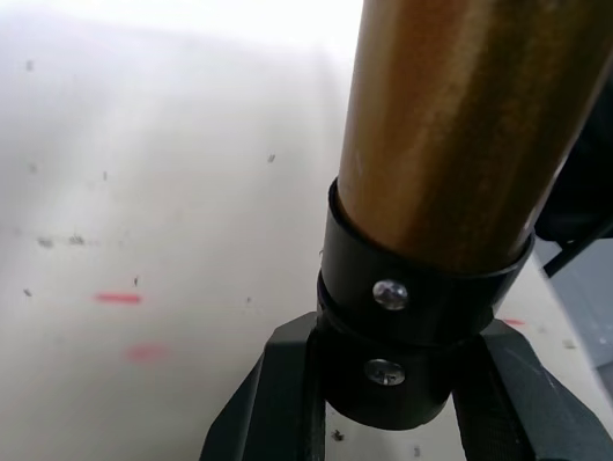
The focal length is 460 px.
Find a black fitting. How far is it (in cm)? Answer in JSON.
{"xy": [413, 329], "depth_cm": 6.9}
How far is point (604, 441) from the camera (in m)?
0.061
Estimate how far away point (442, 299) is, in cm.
6.4
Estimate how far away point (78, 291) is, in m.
0.119
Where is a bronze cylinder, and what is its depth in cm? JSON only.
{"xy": [472, 93], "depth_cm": 5.0}
